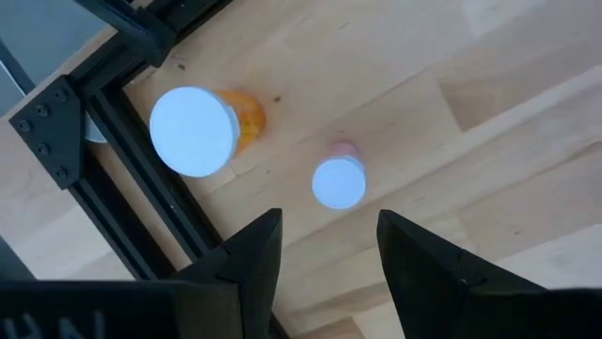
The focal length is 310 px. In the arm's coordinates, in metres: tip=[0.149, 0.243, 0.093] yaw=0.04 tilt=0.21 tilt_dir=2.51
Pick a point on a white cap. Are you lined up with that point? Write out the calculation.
White cap: pixel (195, 131)
Spot straight below the gripper: (338, 192)
Offset right in the image: about -0.071 m
Offset up in the image: about 0.030 m
Image right, in the arm's axes = (cos(yaw), sin(yaw)) = (cos(0.04), sin(0.04)) = (0.999, 0.040)
Image up, in the arm's axes = (-sin(yaw), cos(yaw)) = (-0.040, 0.999)
Move = offset right * image right + offset up * image up = -0.071 * (0.999, 0.040) + 0.030 * (-0.040, 0.999) = (-0.072, 0.027) m
Target = tip + move = (0.149, 0.243) + (-0.072, 0.027) = (0.077, 0.270) m
Length of the move = sqrt((-0.072)^2 + 0.027^2) = 0.077 m
Lined up (within 0.02 m)? 0.077 >= 0.02, so no
